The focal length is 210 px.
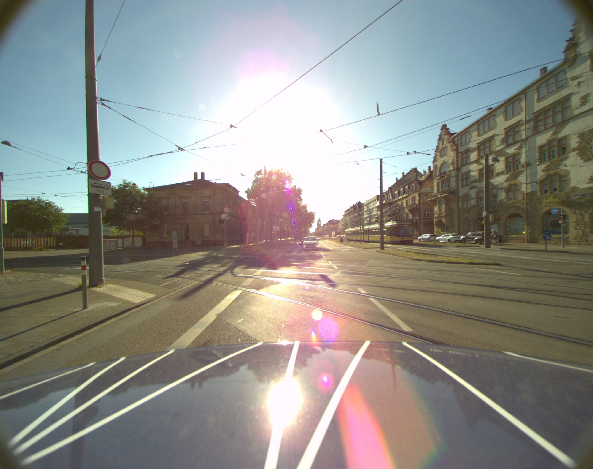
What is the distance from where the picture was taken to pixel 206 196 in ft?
114

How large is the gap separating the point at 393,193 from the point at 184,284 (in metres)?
66.2

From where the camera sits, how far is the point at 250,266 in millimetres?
11008

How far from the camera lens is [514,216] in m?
27.3

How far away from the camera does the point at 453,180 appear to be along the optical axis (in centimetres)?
3686

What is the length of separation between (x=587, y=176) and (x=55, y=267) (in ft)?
140

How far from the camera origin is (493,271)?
804cm

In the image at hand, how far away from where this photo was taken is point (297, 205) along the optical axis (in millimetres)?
53049

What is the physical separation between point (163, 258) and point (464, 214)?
43.0 metres

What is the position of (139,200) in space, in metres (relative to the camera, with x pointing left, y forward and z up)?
(20.55, 27.13, 4.70)

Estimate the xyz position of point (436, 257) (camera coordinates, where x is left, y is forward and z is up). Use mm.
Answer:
(-8063, 12055, -1168)

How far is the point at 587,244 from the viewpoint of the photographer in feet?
61.0

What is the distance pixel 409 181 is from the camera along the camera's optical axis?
6236 centimetres

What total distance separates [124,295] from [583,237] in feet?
116

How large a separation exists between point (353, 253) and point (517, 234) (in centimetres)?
2491

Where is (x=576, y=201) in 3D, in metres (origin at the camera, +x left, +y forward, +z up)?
(-27.22, 20.30, 3.46)

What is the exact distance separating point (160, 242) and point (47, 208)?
13314 millimetres

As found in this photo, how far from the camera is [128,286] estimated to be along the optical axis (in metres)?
7.03

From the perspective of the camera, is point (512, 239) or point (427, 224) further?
point (427, 224)

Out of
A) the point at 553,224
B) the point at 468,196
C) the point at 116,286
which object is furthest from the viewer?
the point at 468,196

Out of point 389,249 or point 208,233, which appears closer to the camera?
point 389,249

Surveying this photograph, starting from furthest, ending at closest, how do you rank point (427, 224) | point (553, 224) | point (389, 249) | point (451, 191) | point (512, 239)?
point (427, 224) → point (451, 191) → point (512, 239) → point (553, 224) → point (389, 249)

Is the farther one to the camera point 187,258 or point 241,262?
point 187,258
